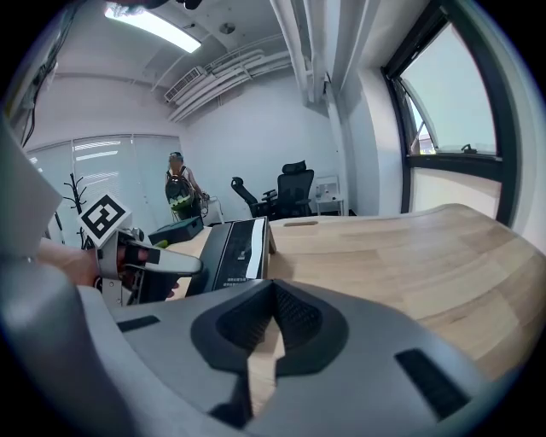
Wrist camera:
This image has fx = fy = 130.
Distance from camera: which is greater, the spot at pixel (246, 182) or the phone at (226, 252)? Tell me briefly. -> The spot at pixel (246, 182) is the more distant one.
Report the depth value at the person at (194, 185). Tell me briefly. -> I'd say 1.62 m.
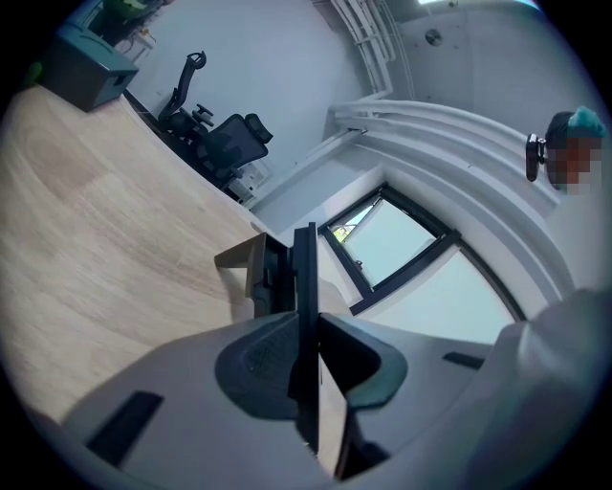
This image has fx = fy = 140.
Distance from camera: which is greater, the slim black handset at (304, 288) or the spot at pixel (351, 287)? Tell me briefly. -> The spot at pixel (351, 287) is the more distant one.
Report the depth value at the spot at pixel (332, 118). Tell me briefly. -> I'd say 1.68 m.
